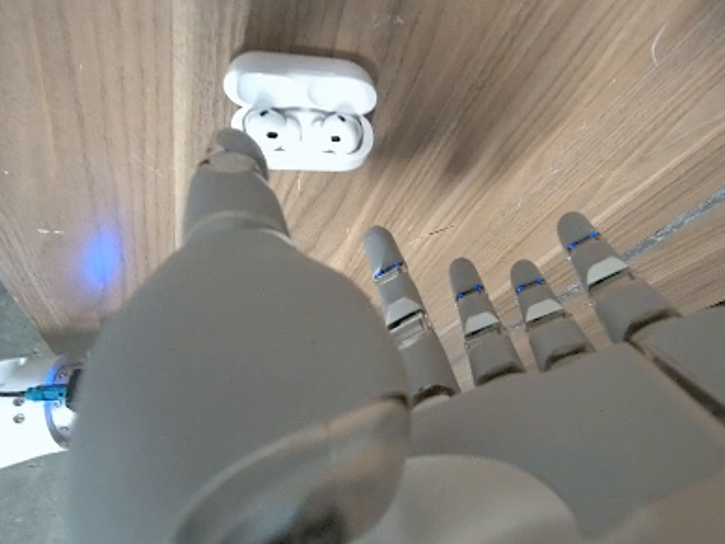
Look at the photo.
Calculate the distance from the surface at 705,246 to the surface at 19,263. approx. 54.3 cm
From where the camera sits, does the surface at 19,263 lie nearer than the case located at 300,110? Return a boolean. false
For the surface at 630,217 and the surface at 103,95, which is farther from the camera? the surface at 630,217
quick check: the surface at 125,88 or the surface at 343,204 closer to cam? the surface at 125,88
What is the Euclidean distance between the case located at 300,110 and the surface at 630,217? approx. 26.3 cm
